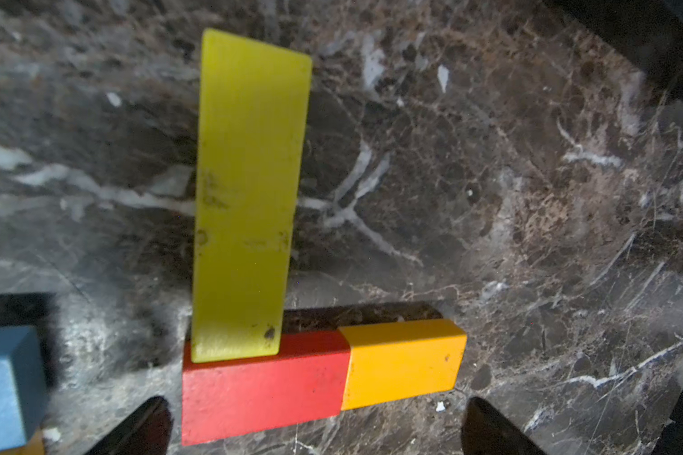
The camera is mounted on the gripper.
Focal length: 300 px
**Question:** Is the gripper lined up with the red block at [259, 390] to within 5 cm? (yes/no)
**Answer:** yes

**Question:** Quick one: depth of the red block at [259, 390], in centimetres? Just the number.
**Answer:** 11.1

